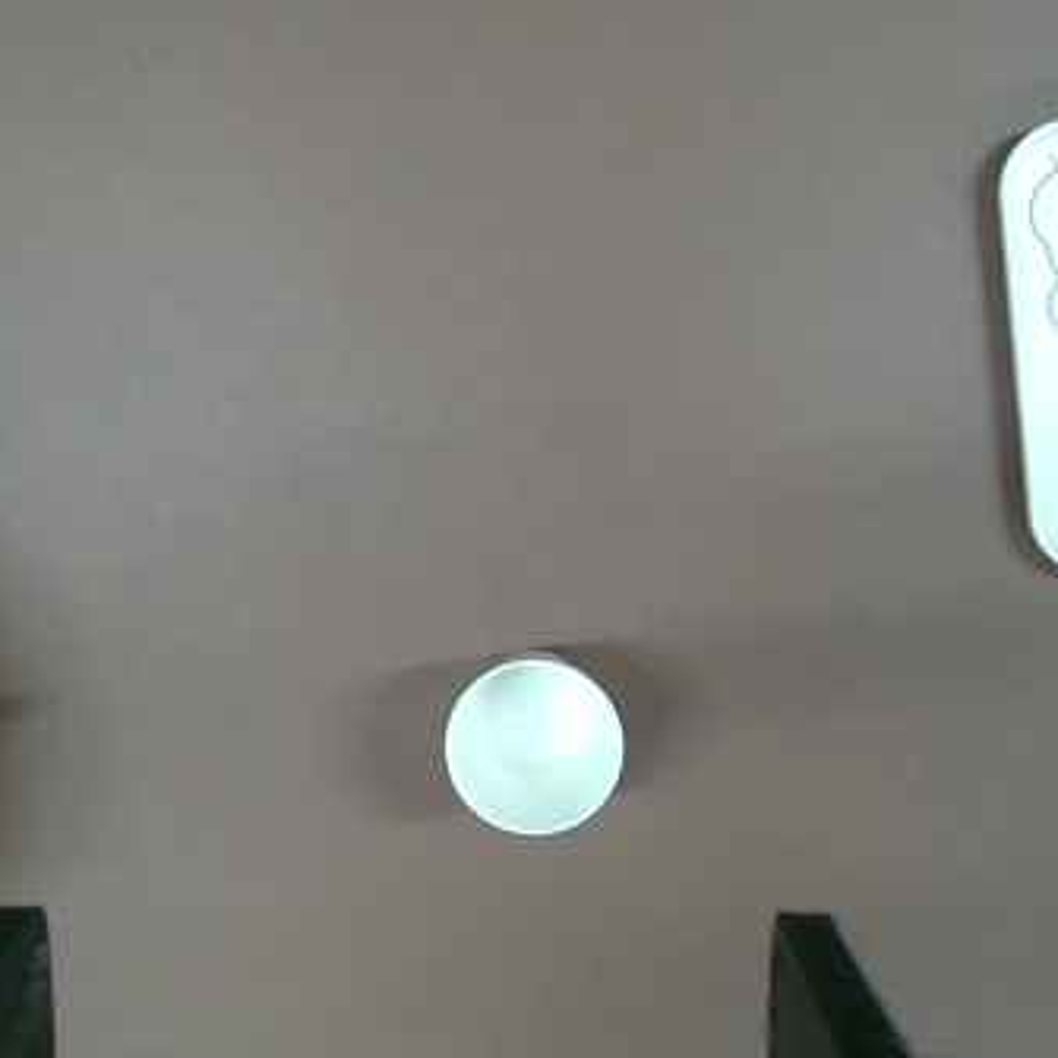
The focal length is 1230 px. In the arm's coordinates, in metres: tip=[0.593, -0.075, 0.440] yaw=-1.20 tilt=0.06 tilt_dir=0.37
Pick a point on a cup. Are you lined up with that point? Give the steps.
Cup: pixel (535, 737)
Where the gripper would land: (469, 612)
Offset right in the picture: about 0.030 m
Offset up in the picture: about -0.057 m
Picture right, in the arm's axes = (cos(yaw), sin(yaw)) = (cos(-1.20), sin(-1.20)) = (0.362, -0.932)
Picture up, in the arm's axes = (-sin(yaw), cos(yaw)) = (0.932, 0.362)
Move = offset right * picture right + offset up * picture up = 0.030 * (0.362, -0.932) + (-0.057) * (0.932, 0.362) = (-0.042, -0.049) m
Target = tip + move = (0.593, -0.075) + (-0.042, -0.049) = (0.551, -0.124) m
Distance to move = sqrt((-0.042)^2 + (-0.049)^2) = 0.065 m
Lined up (within 0.02 m)? 0.065 >= 0.02, so no
